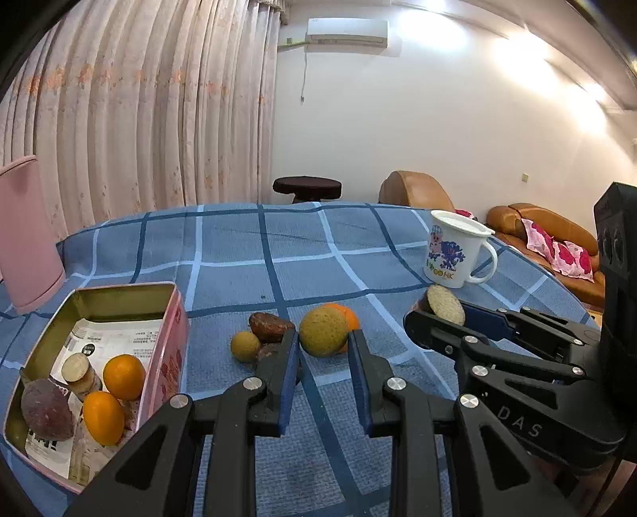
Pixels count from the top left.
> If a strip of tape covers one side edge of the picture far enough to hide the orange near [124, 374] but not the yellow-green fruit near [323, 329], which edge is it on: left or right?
Left.
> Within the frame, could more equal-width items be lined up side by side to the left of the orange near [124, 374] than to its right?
No.
